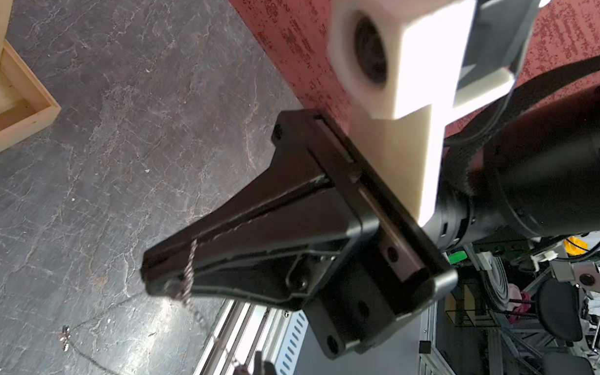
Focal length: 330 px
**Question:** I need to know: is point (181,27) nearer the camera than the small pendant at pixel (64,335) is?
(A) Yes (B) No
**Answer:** B

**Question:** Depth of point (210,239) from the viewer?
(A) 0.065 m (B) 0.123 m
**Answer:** B

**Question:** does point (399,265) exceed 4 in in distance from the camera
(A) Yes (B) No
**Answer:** A

